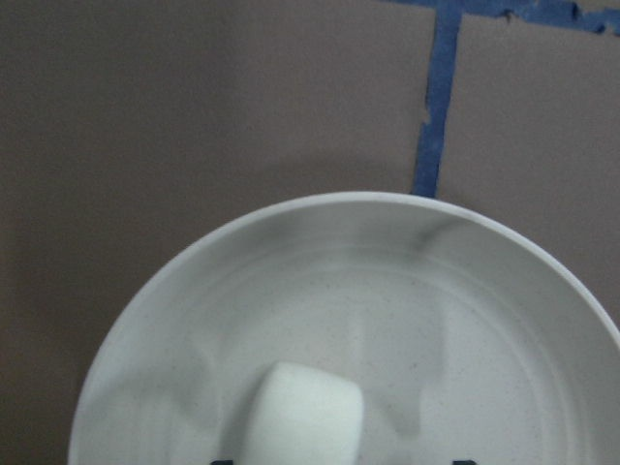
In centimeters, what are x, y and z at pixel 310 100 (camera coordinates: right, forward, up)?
(0.0, 17.0, 5.1)

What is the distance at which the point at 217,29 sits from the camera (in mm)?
168

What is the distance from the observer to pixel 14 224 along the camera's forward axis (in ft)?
0.558

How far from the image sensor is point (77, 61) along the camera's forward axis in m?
0.168

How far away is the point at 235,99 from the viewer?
0.170 m

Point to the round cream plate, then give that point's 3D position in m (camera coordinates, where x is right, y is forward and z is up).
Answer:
[291,224], at (-0.007, 0.160, 0.004)

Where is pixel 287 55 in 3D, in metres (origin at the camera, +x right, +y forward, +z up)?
(-0.009, 0.169, 0.067)

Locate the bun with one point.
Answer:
[305, 412]

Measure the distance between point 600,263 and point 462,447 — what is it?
3.49 inches

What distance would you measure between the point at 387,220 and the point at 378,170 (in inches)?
0.86

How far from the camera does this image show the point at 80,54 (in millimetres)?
168

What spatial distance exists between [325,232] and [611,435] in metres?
0.129

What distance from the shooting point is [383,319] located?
173mm

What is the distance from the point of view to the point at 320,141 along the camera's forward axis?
17.1 centimetres

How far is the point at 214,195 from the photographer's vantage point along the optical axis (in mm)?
171

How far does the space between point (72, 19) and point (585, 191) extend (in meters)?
0.204
